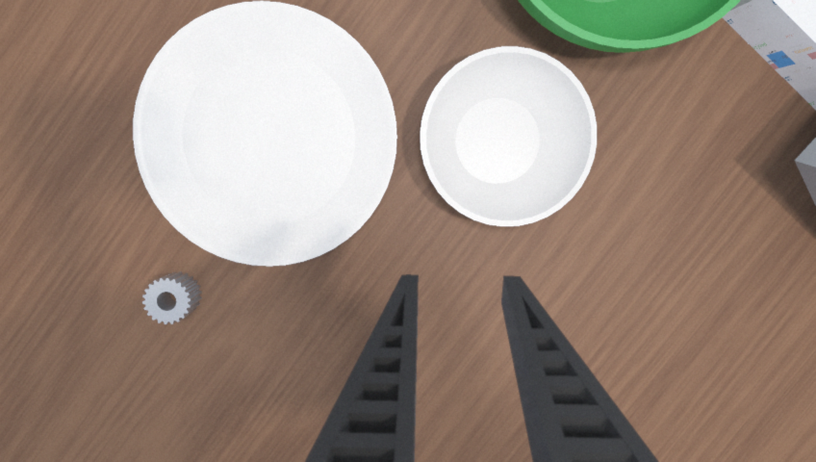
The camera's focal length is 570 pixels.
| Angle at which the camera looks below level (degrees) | 84 |
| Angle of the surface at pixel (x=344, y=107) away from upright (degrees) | 89 |
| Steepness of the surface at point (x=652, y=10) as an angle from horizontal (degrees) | 39 |
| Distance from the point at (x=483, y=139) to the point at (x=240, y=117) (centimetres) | 14.7 |
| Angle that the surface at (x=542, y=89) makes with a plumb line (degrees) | 35 |
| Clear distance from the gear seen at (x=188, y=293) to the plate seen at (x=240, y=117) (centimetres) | 2.2 |
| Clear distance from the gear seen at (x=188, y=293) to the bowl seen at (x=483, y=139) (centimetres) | 15.6 |
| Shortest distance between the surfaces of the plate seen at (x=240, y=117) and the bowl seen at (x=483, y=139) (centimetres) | 1.9 |
